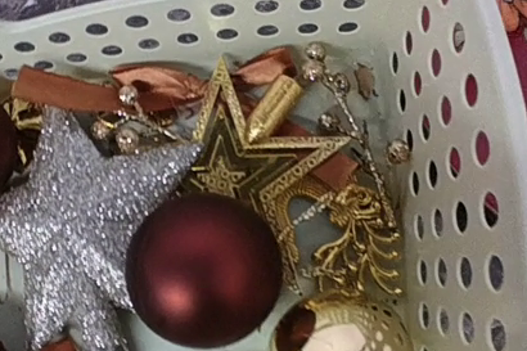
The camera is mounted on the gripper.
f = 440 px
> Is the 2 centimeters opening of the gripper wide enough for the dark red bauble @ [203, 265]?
no
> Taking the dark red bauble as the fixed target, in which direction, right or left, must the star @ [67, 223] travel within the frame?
right
